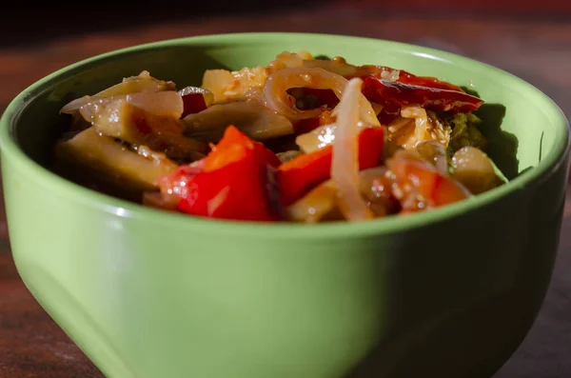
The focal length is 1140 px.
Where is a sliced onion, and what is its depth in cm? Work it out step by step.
Pixel: (348, 154)
Edges: (350, 80), (350, 219)
Apparent span = 219 - 80 = 139 px
Real span ≈ 3.2 cm
Distance from the camera = focal length × real span / apparent span = 1140 × 3.2 / 139 = 26.2 cm
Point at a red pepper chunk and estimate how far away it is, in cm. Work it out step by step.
Pixel: (418, 96)
Edges: (363, 89), (482, 103)
Apparent span = √((482 - 363)² + (103 - 89)²) = 120 px
Real span ≈ 3.4 cm
Distance from the camera = focal length × real span / apparent span = 1140 × 3.4 / 120 = 32.3 cm
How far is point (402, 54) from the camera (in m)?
0.352
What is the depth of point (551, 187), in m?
0.256
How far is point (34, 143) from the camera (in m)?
0.303
